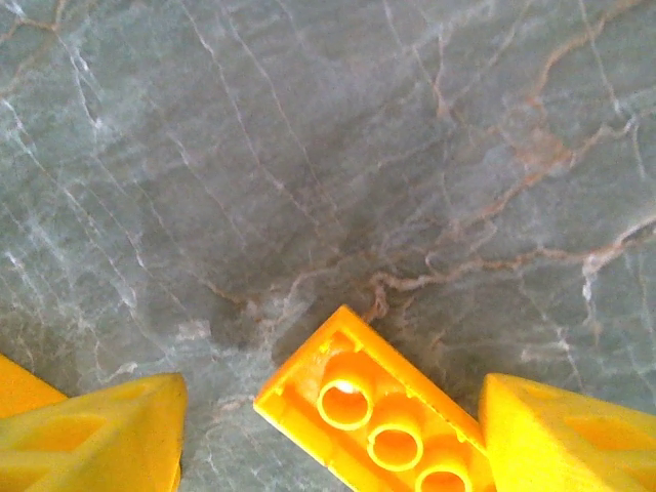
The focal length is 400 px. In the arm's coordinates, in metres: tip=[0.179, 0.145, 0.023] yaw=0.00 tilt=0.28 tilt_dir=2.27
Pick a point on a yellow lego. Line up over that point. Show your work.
Yellow lego: pixel (346, 399)
Where the gripper would land: (333, 393)
Offset right in the picture ≈ 0.002 m
Offset up in the picture ≈ -0.005 m
Picture right, in the arm's axes = (cos(yaw), sin(yaw)) = (cos(0.00), sin(0.00)) = (1.000, 0.000)
Picture up, in the arm's axes = (-sin(yaw), cos(yaw)) = (0.000, 1.000)
Move = offset right · picture right + offset up · picture up = 0.002 · (1.000, 0.000) + (-0.005) · (0.000, 1.000) = (0.002, -0.005) m
Target = tip + move = (0.179, 0.145) + (0.002, -0.005) = (0.181, 0.140) m
Distance to move = √(0.002² + (-0.005)²) = 0.005 m
Lined up before moving (within 0.02 m)? 0.005 < 0.02, so yes
